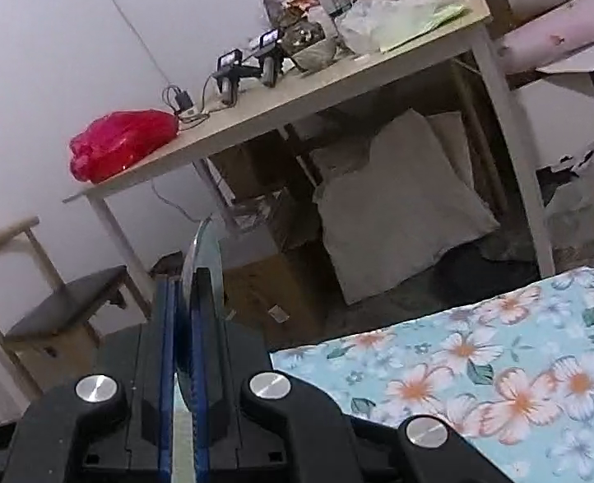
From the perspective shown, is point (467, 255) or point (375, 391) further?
point (467, 255)

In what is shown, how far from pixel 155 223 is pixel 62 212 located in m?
0.46

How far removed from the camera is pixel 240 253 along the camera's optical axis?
145.9cm

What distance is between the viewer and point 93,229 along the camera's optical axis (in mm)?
1970

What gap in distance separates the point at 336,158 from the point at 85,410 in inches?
62.76

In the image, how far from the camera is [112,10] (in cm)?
235.9

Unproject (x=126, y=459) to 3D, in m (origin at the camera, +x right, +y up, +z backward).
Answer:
(-0.024, -0.034, -0.069)

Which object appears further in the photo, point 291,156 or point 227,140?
point 291,156

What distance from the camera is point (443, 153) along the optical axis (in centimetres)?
151.5

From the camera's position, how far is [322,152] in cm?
168.5

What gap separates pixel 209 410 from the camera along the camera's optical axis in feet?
0.26

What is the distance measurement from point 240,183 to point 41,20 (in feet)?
3.95

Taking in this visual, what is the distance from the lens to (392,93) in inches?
73.71

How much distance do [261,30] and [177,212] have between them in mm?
912

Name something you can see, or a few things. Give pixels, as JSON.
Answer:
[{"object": "thin shiny metal utensil", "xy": [206, 256]}]

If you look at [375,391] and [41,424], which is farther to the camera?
[375,391]

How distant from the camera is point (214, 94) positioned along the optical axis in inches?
63.87

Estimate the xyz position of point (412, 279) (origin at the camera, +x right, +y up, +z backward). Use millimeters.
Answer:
(370, -125, -1586)
